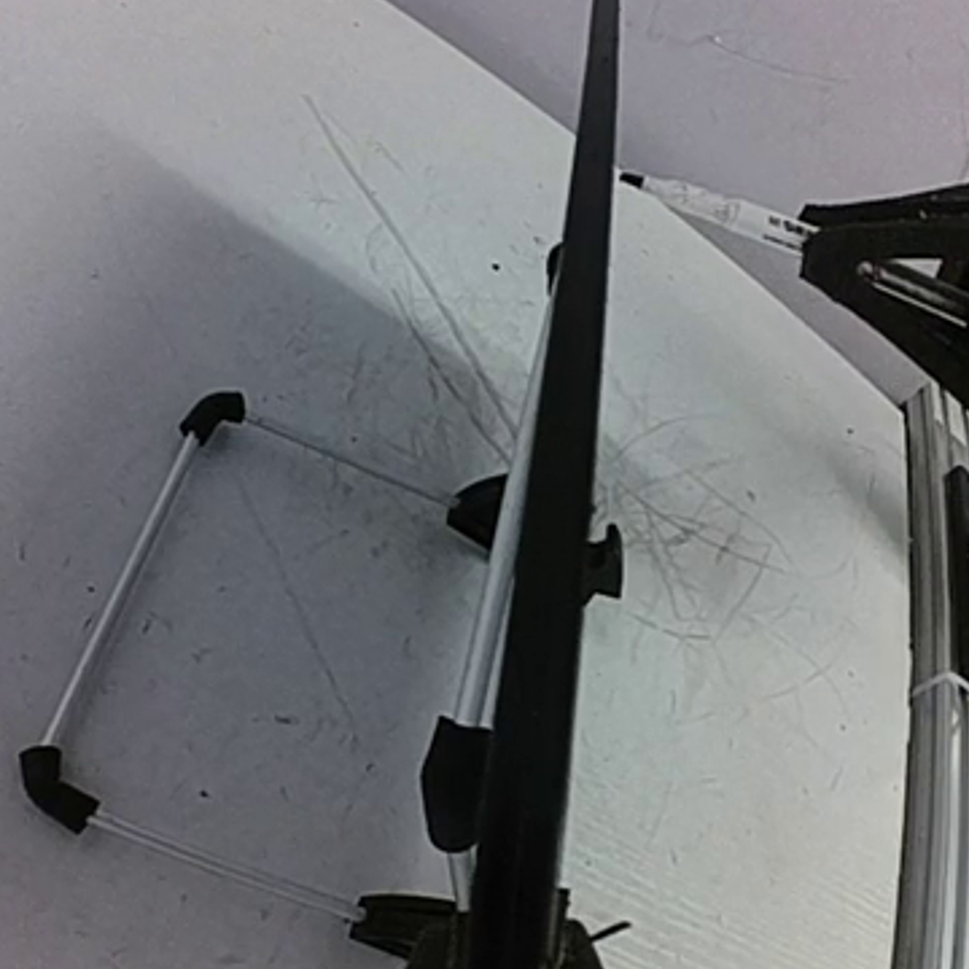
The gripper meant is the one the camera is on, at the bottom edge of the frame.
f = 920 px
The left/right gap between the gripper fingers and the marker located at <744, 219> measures 7 cm right.
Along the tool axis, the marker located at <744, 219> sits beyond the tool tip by 20 cm.
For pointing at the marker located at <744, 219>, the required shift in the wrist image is up.
